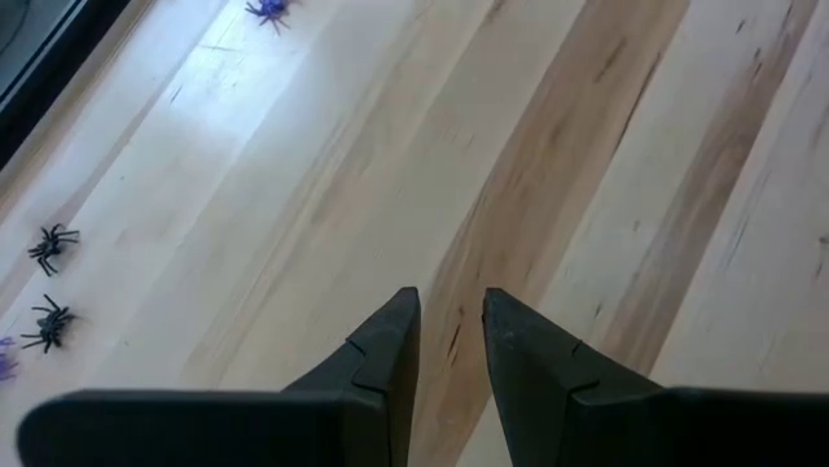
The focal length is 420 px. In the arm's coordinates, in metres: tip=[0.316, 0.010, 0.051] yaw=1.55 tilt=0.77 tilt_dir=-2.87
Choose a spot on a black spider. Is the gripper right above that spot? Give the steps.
Black spider: pixel (47, 248)
Spot straight below the gripper: (487, 342)
Offset right in the image ≈ -0.261 m
Offset up in the image ≈ 0.066 m
Image right, in the arm's axes = (cos(yaw), sin(yaw)) = (cos(1.55), sin(1.55)) = (0.021, 1.000)
Image up, in the arm's axes = (-sin(yaw), cos(yaw)) = (-1.000, 0.021)
Move = offset right × image right + offset up × image up = -0.261 × (0.021, 1.000) + 0.066 × (-1.000, 0.021) = (-0.071, -0.260) m
Target = tip + move = (0.316, 0.010) + (-0.071, -0.260) = (0.245, -0.250) m
Length of the move = √((-0.071)² + (-0.260)²) = 0.270 m
Lined up (within 0.02 m)? 0.270 ≥ 0.02, so no
